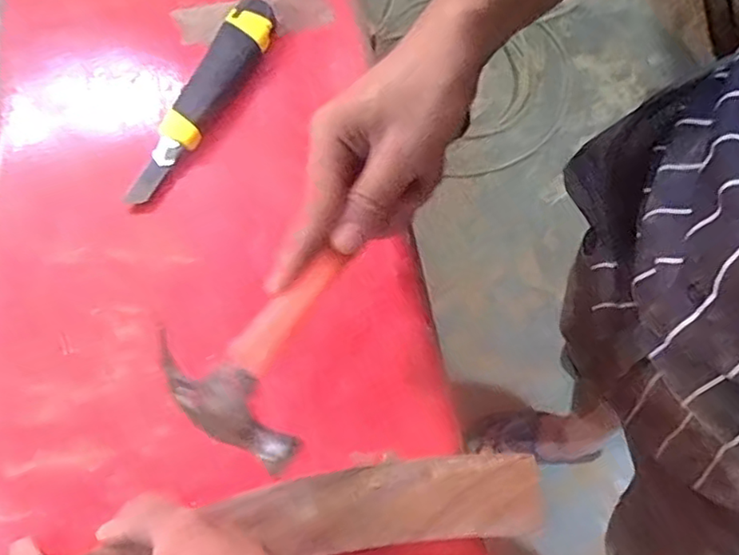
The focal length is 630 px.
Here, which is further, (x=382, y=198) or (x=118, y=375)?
(x=118, y=375)

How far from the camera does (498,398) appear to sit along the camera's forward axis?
1290 mm

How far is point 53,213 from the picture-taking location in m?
0.489

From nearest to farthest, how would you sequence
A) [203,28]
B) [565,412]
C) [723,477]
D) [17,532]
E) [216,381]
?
[216,381], [17,532], [723,477], [203,28], [565,412]

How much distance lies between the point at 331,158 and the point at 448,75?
0.080 m

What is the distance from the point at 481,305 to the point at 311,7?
3.029 ft

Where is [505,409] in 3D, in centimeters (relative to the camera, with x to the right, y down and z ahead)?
(28.3, 27.3, 127.9)

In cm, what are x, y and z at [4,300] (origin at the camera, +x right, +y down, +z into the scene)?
(-25.0, 1.6, 45.0)

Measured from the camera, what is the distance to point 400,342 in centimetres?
41.3

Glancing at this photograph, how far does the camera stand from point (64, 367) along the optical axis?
42.8 cm

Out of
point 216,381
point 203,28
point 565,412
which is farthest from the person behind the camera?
point 565,412

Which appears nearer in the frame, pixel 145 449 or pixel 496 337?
pixel 145 449

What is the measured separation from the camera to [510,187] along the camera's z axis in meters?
1.503

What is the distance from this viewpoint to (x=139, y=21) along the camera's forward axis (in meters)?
0.535

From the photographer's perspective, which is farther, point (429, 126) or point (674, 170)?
point (674, 170)

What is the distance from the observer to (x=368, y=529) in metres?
0.355

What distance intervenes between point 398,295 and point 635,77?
60.33 inches

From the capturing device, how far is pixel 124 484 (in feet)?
1.288

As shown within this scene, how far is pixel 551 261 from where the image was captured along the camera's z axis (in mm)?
1430

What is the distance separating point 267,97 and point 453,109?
19.4cm

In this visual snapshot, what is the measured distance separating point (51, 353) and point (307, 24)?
0.326 metres

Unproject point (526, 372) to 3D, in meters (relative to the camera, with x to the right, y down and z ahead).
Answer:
(0.335, 0.201, 1.303)

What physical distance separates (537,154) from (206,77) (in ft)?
3.892
